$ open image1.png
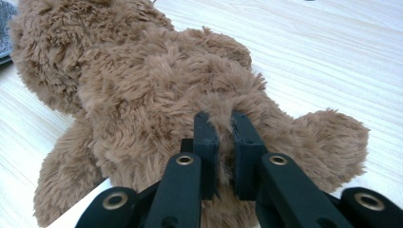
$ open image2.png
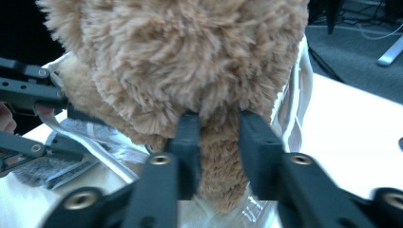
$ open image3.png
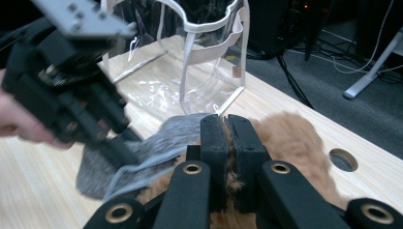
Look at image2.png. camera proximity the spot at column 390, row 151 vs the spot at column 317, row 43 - the spot at column 390, row 151
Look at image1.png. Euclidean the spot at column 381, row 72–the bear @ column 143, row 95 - 28 cm
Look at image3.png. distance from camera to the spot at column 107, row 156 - 18 cm
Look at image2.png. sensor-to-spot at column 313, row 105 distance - 38 cm
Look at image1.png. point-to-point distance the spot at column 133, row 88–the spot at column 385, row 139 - 25 cm
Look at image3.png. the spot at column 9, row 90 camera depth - 17 cm
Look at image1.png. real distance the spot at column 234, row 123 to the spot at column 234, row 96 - 4 cm
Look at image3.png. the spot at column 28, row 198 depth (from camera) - 31 cm
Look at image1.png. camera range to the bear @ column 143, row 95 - 13 cm
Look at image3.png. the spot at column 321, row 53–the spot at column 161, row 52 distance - 185 cm
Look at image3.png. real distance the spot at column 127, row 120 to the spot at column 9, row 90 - 9 cm
